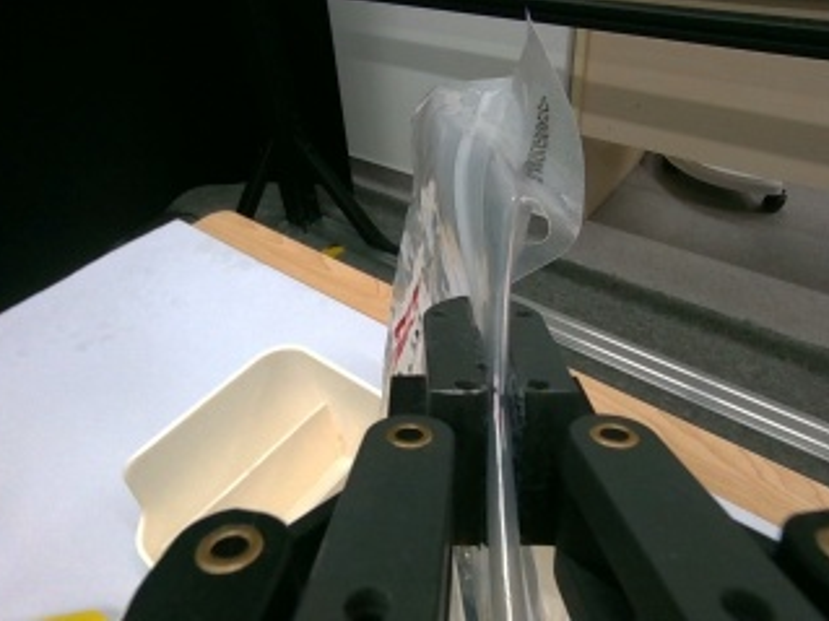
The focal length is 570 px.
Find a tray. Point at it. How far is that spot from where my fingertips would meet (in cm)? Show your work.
Where the fingertips would meet: pixel (471, 342), depth ~ 11.2 cm
Tray: pixel (229, 440), depth ~ 36.0 cm
Forward = object depth - fingertip depth = 36.0 - 11.2 = 24.8 cm
Right of the fingertips ~ -13.5 cm
Down from the fingertips ~ 7.7 cm
Distance = sqrt(forward**2 + right**2 + down**2) = sqrt(24.8**2 + (-13.5)**2 + 7.7**2) = 29.3 cm
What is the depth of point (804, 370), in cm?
121.0
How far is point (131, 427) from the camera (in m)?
0.442
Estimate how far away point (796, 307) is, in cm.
134.6
